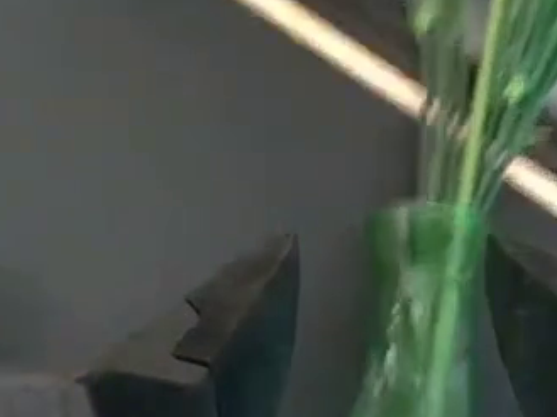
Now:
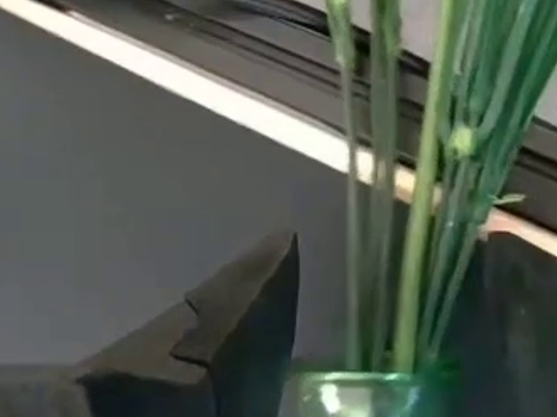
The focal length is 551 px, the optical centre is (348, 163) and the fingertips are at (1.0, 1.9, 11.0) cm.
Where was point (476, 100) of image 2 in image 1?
[527, 63]
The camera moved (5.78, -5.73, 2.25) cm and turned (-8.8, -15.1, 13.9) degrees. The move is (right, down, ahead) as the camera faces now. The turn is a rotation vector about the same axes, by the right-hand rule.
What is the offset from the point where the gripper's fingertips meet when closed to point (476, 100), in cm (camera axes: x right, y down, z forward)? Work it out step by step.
In image 1: (527, 63)
Lens distortion: small
Corrected for the turn = (527, 63) rotated by (8.8, 15.1, -13.9) degrees = (672, -115)
Disparity in y = -115 − 100 = -215 px
Pixels from centre = -115 − 163 = -278 px
Depth = (focal length × move down − pixels from centre × move ahead) ÷ disparity = (551 × (-5.73) − (-278) × 2.25) ÷ (-215) = (-3157.23 − (-625.5)) ÷ (-215) = -2531.73 ÷ (-215) = 11.8 cm
Right of the camera = (x − centre x) × depth ÷ focal length = (476 − 348) × 11.8 ÷ 551 = 2.7 cm
Down from the camera = (y − centre y) × depth ÷ focal length = (100 − 163) × 11.8 ÷ 551 = -1.3 cm
Offset = (right, down, depth) − fingertips = (2.7, -1.3, 11.8) − (1.0, 1.9, 11.0) = (1.7, -3.2, 0.8) cm
Is that point where the fingertips would close? no
